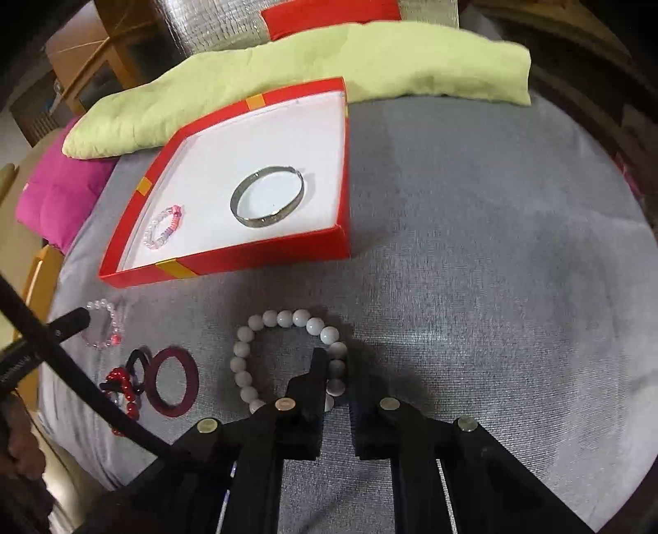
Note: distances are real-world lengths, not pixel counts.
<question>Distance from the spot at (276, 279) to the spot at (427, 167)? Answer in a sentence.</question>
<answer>The vector from the spot at (427, 167) to the spot at (276, 279) has a length of 5.9 inches.</answer>
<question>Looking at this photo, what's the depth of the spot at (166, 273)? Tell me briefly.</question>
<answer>The depth at the spot at (166, 273) is 6.7 inches.</answer>
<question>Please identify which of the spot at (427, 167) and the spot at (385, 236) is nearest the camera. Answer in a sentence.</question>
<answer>The spot at (427, 167) and the spot at (385, 236) differ in depth, and the closer of them is the spot at (385, 236).</answer>
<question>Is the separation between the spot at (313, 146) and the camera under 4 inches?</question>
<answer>No</answer>
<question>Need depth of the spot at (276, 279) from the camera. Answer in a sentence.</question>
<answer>From the viewpoint of this photo, the spot at (276, 279) is 6.2 inches away.</answer>
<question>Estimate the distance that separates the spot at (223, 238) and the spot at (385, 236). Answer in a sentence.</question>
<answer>The estimated distance from the spot at (385, 236) to the spot at (223, 238) is 4.8 inches.</answer>
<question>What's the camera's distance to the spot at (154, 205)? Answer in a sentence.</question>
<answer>In camera coordinates, the spot at (154, 205) has a depth of 9.5 inches.</answer>
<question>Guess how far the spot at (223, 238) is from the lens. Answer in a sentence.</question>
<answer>The estimated depth of the spot at (223, 238) from the camera is 7.1 inches.</answer>
